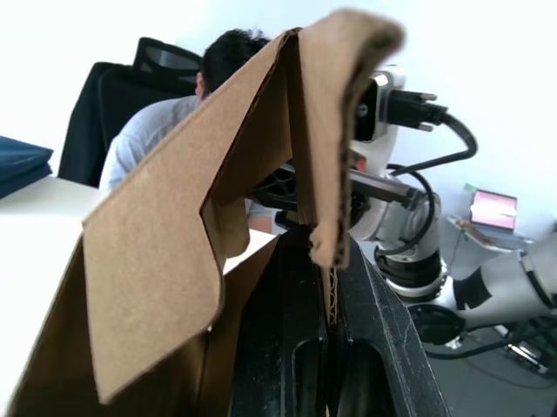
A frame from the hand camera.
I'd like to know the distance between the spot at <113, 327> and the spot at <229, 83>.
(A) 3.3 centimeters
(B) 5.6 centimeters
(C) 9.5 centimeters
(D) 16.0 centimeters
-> B
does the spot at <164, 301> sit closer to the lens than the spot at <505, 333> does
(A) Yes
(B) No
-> A
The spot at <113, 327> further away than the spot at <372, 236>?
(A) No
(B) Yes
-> A
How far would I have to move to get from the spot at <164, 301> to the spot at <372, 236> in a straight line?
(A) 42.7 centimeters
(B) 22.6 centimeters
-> B
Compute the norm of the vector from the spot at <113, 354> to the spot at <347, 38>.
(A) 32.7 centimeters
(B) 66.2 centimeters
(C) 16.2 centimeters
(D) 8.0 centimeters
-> D
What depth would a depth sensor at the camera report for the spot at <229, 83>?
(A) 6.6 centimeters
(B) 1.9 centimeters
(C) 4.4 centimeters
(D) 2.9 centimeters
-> A
